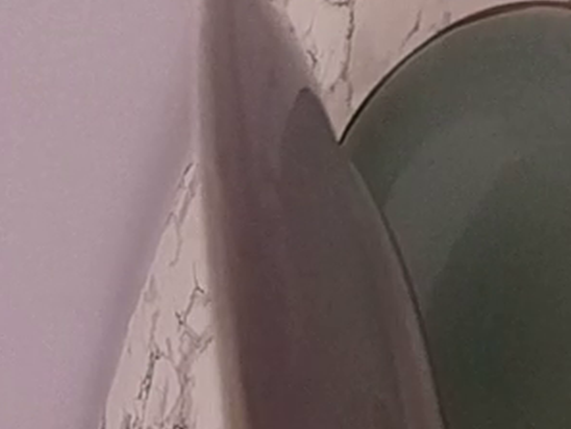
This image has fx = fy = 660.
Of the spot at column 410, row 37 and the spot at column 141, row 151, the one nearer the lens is the spot at column 410, row 37.
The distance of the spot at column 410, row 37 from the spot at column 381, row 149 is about two inches.
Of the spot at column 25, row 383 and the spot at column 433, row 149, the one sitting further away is the spot at column 25, row 383.
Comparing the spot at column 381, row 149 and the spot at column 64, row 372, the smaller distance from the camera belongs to the spot at column 381, row 149.
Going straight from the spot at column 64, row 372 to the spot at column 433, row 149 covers twenty-five inches.
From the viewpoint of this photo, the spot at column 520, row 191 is six inches away.
